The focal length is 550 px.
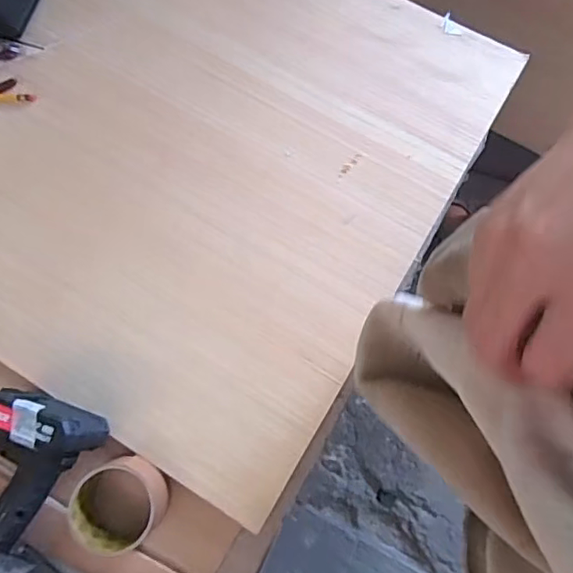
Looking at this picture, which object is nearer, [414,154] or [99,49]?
[414,154]

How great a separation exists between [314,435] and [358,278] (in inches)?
6.61

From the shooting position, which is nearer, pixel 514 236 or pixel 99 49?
pixel 514 236

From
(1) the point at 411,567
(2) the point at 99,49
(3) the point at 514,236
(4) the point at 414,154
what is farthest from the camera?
(1) the point at 411,567

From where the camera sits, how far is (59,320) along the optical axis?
0.64m

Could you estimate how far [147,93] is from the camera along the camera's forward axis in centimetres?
66.7

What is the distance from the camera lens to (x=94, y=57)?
68.1 cm

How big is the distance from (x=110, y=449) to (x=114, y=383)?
7.0 cm

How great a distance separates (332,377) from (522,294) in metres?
0.38

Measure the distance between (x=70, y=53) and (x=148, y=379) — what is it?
1.332 feet

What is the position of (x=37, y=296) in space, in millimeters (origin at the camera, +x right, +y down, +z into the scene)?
(-272, 6, 653)

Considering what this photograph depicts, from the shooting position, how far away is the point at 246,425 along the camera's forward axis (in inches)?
23.32

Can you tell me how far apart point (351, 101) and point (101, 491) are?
50.0 cm

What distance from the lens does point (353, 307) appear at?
1.942 ft

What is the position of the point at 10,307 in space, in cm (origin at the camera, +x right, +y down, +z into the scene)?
(-30.0, 1.8, 65.5)

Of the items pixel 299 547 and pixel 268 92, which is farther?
pixel 299 547

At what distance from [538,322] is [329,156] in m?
0.43

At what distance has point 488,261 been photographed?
23.6cm

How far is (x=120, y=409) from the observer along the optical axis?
2.026 feet

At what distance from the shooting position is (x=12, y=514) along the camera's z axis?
0.57 m

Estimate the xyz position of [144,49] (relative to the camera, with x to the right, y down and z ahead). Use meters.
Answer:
(-0.171, -0.293, 0.674)

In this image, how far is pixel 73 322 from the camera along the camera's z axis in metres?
0.64

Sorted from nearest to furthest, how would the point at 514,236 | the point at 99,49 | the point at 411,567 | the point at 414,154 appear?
the point at 514,236 → the point at 414,154 → the point at 99,49 → the point at 411,567
